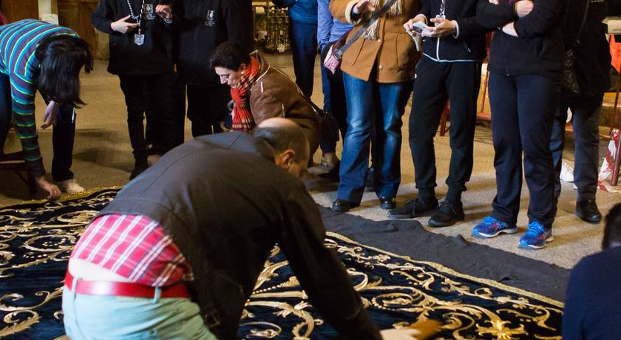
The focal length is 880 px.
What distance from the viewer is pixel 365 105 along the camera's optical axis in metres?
5.02

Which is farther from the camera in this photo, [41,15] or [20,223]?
[41,15]

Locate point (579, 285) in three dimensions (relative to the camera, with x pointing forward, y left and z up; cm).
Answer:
(179, -55, -24)

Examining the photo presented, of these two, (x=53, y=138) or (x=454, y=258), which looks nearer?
(x=454, y=258)

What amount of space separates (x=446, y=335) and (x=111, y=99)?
651 centimetres

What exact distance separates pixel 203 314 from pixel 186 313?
0.46ft

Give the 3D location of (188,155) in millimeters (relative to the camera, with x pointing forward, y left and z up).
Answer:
(2344, 323, 38)

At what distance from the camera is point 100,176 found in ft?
19.7

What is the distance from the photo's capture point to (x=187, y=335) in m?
2.19

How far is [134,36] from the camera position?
5.69 meters

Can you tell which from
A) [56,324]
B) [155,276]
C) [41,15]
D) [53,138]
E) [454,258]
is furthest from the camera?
[41,15]

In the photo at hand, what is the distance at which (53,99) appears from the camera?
4.84m

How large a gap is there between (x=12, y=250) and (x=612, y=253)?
3.36m

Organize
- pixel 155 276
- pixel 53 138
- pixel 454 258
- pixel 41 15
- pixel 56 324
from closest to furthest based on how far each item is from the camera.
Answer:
pixel 155 276 < pixel 56 324 < pixel 454 258 < pixel 53 138 < pixel 41 15

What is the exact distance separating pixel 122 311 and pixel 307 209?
55cm

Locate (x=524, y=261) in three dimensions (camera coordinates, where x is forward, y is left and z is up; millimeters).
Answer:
(4236, -1031, -441)

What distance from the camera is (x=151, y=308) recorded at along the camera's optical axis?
2154 mm

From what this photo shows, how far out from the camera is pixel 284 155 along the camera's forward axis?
255 centimetres

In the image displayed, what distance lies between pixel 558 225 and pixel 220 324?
2.97 metres

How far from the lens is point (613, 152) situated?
5891 millimetres

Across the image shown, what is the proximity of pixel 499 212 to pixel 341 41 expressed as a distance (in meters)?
1.36

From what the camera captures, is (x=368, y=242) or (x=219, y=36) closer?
(x=368, y=242)

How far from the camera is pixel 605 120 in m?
7.74
